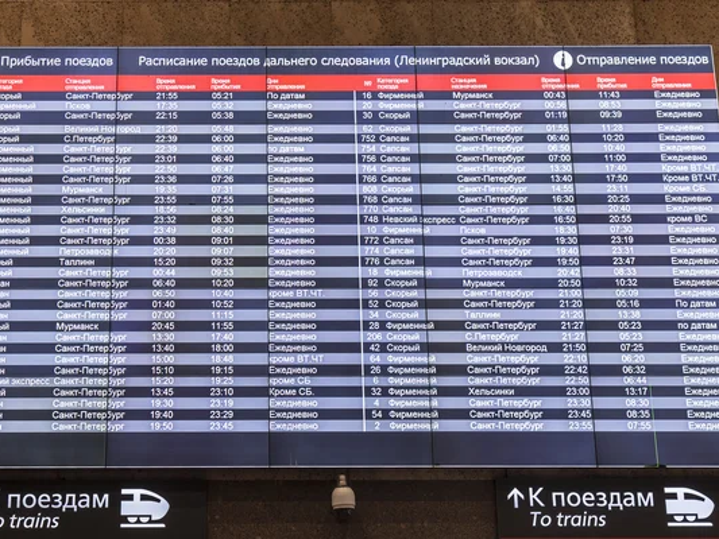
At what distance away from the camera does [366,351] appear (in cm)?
684

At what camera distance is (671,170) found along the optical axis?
726 cm

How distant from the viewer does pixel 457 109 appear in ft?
24.1

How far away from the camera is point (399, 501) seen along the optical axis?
688 centimetres

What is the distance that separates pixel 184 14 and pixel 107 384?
2.78m

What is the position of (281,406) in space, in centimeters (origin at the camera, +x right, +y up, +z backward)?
(-49, -86, -674)

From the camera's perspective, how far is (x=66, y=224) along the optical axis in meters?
7.04

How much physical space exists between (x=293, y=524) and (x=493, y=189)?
257 cm

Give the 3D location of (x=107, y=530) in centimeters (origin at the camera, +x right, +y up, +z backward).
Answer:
(-158, -164, -668)

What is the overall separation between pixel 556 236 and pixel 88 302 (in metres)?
3.10

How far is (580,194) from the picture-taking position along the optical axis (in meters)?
7.20

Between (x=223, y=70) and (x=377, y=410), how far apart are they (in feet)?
8.50

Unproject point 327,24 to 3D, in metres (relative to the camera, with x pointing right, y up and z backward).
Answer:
(-0.24, 1.78, -7.75)

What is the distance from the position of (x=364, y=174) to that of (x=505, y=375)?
64.1 inches

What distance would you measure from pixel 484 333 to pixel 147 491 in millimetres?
2380

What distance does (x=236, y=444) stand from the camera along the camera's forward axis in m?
6.68

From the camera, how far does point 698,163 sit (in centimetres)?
728

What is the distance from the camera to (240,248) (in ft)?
23.1
